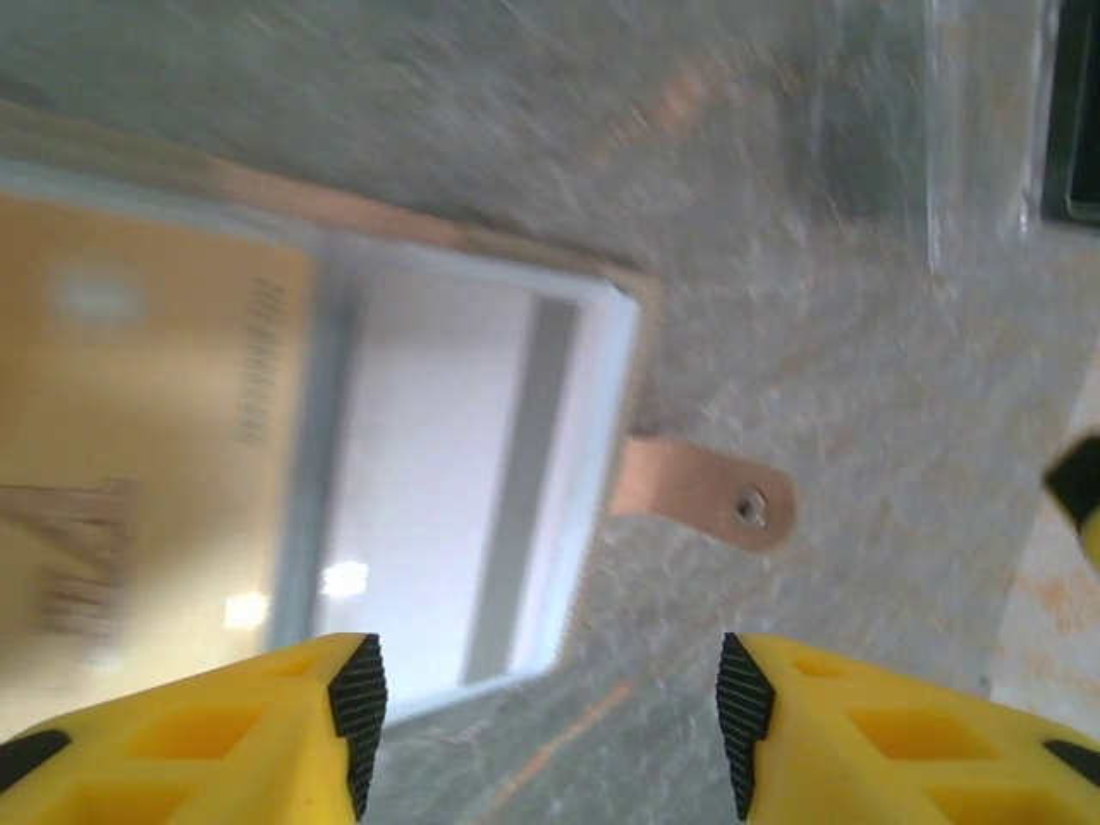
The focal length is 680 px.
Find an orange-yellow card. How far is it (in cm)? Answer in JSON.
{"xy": [138, 396], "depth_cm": 9.1}
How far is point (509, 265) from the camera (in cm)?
13.0
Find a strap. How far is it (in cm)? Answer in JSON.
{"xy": [705, 494], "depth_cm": 17.6}
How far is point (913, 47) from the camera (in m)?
0.220
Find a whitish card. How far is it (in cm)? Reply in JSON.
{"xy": [437, 464], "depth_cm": 12.8}
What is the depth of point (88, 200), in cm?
8.6
